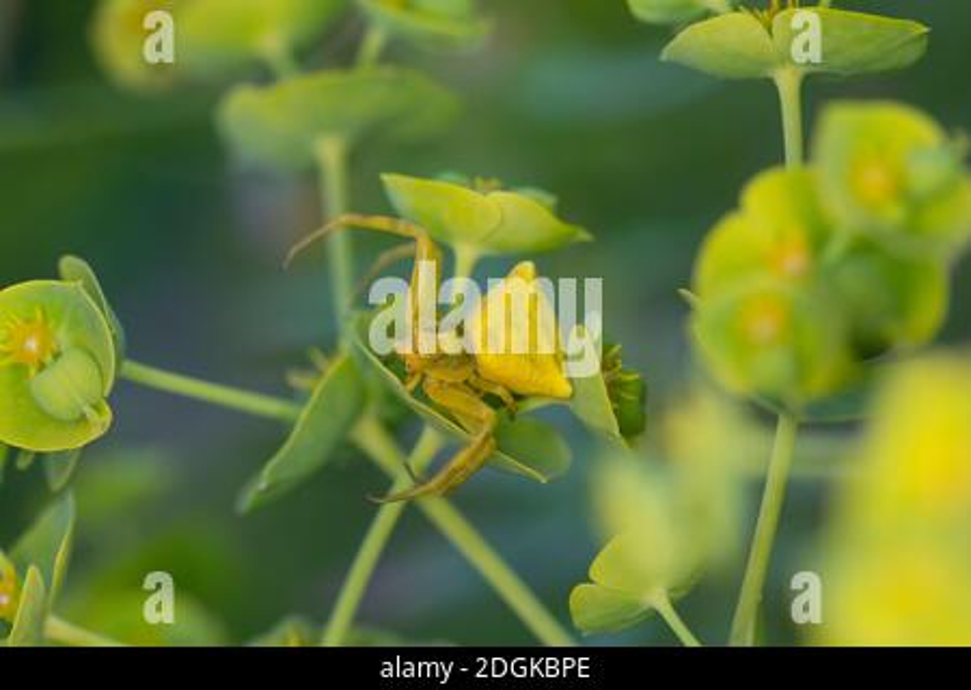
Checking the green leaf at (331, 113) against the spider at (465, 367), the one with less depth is the spider.
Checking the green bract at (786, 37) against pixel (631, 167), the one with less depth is the green bract at (786, 37).
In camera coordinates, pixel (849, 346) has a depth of 12 centimetres.
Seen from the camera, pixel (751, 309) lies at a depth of 11 centimetres.
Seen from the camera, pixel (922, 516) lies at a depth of 11 centimetres.
